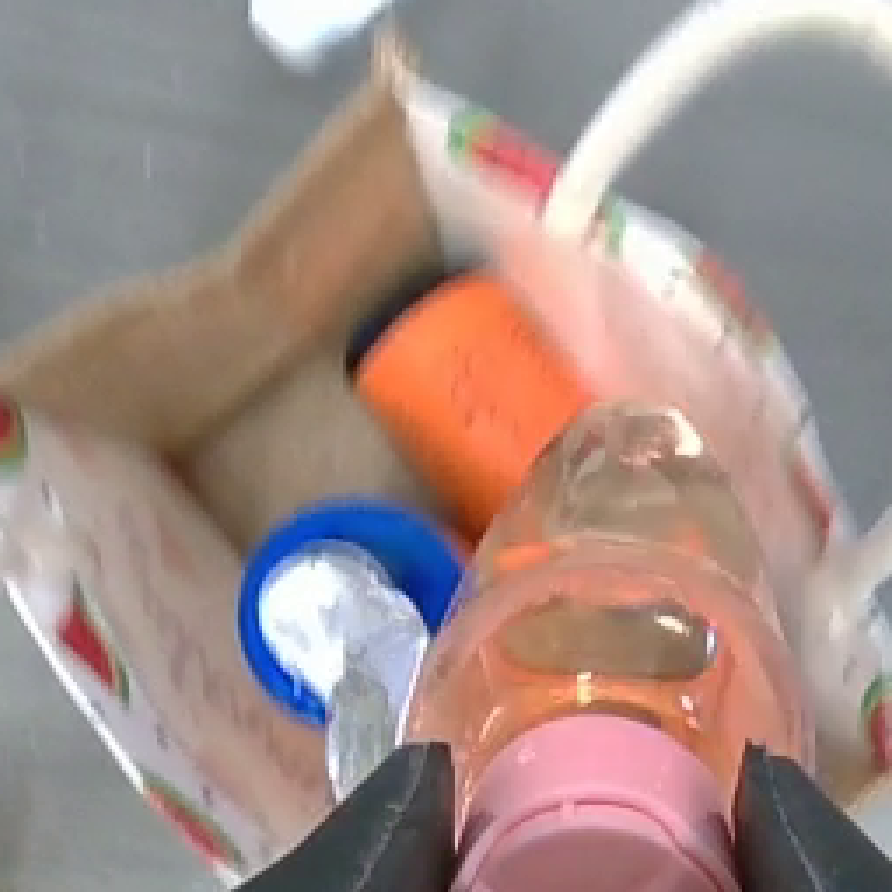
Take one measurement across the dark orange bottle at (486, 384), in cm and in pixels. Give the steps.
Real size ≈ 5.6 cm
Edge pixels: (404, 455), (545, 335)
Apparent size = sqrt((545 - 404)^2 + (455 - 335)^2) = 185 px
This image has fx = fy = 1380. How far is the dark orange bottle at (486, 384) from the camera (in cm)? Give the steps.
Depth = focal length * real size / apparent size = 1380 * 5.6 / 185 = 41.8 cm
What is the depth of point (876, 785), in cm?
30.4
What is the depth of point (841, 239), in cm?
45.7
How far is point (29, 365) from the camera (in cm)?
31.0
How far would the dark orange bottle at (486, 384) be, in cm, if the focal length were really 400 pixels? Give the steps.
Depth = focal length * real size / apparent size = 400 * 5.6 / 185 = 12.1 cm
